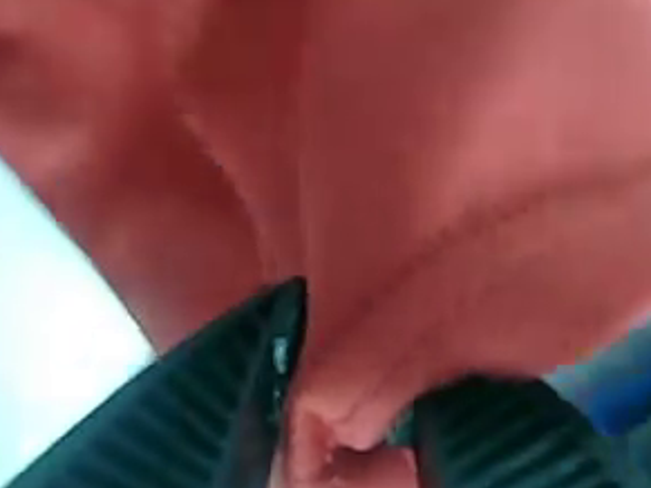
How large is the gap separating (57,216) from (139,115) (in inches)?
1.19

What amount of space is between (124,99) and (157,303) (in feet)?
0.144

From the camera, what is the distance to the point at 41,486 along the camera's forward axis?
96mm

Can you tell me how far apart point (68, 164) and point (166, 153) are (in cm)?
2.0

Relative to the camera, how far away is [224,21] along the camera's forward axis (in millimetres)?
193

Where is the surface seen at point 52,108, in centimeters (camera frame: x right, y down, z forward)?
(-5.5, -2.7, 20.7)

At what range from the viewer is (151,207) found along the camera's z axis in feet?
0.692

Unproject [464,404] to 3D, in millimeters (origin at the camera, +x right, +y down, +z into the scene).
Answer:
(15, 18, 113)

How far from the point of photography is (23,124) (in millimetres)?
208

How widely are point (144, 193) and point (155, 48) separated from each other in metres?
0.030

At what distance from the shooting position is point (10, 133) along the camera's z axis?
0.209m

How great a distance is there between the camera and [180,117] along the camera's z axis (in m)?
0.205

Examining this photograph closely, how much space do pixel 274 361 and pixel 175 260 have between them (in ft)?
0.310

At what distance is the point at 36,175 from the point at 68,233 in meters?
0.015

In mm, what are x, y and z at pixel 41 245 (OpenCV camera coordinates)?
(-62, 0, 228)

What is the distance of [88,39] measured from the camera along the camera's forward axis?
203mm

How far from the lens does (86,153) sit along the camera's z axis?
0.688 ft

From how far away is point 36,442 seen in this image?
0.831 ft
